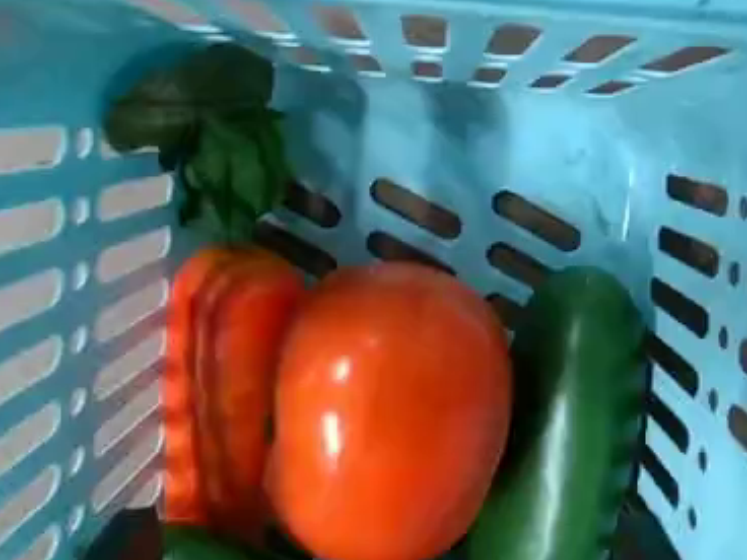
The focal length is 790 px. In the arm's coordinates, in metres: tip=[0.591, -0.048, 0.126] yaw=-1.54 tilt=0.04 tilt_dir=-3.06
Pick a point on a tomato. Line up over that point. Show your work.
Tomato: pixel (396, 368)
Spot straight below the gripper: (404, 421)
Gap right in the image: about -0.003 m
Gap up in the image: about 0.014 m
Image right, in the arm's axes = (cos(yaw), sin(yaw)) = (cos(-1.54), sin(-1.54)) = (0.031, -1.000)
Image up, in the arm's axes = (-sin(yaw), cos(yaw)) = (1.000, 0.031)
Move = gap right * image right + gap up * image up = -0.003 * (0.031, -1.000) + 0.014 * (1.000, 0.031) = (0.014, 0.003) m
Target = tip + move = (0.591, -0.048) + (0.014, 0.003) = (0.605, -0.045) m
Distance to move = sqrt(0.014^2 + 0.003^2) = 0.014 m
Lined up to begin with (within 0.02 m)? 0.014 < 0.02, so yes
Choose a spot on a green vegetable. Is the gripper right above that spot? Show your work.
Green vegetable: pixel (536, 550)
Spot straight below the gripper: (404, 421)
Gap right in the image: about 0.038 m
Gap up in the image: about -0.052 m
Image right, in the arm's axes = (cos(yaw), sin(yaw)) = (cos(-1.54), sin(-1.54)) = (0.031, -1.000)
Image up, in the arm's axes = (-sin(yaw), cos(yaw)) = (1.000, 0.031)
Move = gap right * image right + gap up * image up = 0.038 * (0.031, -1.000) + (-0.052) * (1.000, 0.031) = (-0.051, -0.040) m
Target = tip + move = (0.591, -0.048) + (-0.051, -0.040) = (0.540, -0.088) m
Distance to move = sqrt((-0.051)^2 + (-0.040)^2) = 0.065 m
Lined up (within 0.02 m)? 0.065 >= 0.02, so no
